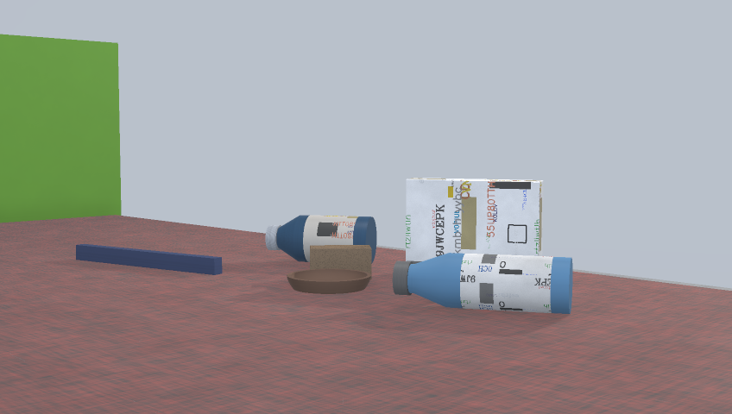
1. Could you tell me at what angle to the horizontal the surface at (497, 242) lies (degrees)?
90
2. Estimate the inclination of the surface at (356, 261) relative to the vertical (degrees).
0
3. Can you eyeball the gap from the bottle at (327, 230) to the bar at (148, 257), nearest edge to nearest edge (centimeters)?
9.6
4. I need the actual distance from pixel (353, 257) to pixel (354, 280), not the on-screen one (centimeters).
8.1
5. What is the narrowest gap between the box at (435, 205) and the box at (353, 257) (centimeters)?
4.2
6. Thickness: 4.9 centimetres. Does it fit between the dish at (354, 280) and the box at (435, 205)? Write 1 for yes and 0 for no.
1
